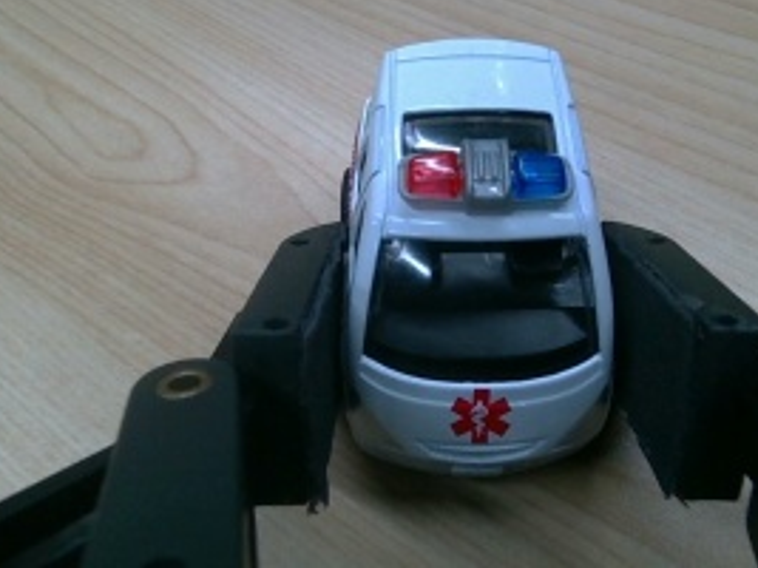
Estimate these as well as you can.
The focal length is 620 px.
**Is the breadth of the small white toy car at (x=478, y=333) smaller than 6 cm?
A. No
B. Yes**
B.

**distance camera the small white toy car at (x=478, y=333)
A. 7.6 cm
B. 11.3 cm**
A.

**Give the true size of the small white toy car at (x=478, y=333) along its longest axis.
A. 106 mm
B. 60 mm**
B.

